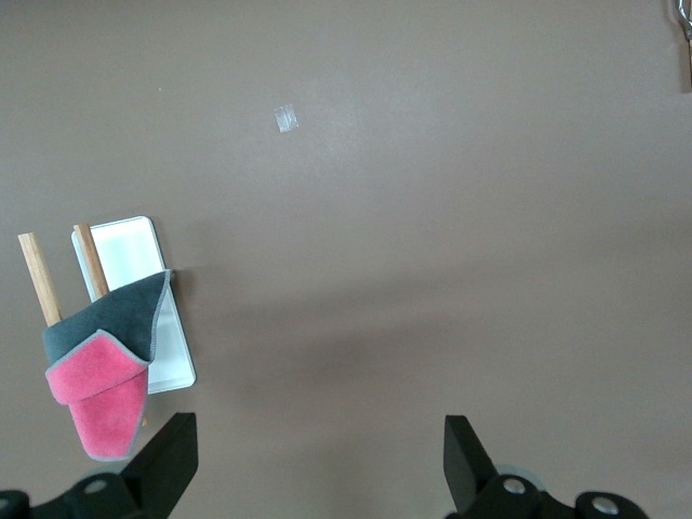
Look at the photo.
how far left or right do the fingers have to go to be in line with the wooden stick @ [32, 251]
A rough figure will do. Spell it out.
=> twenty-seven centimetres to the left
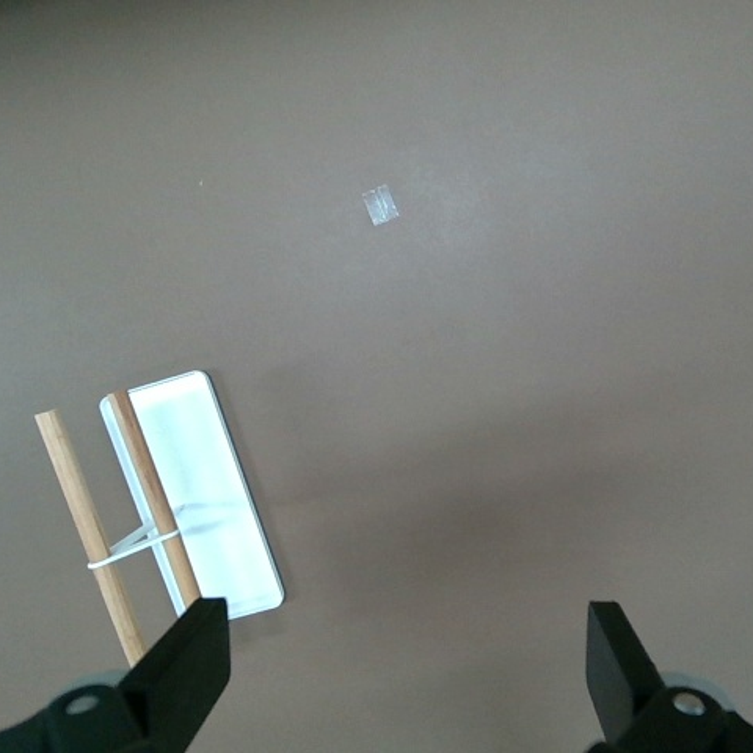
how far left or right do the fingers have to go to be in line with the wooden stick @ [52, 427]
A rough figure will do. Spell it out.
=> twenty-five centimetres to the left
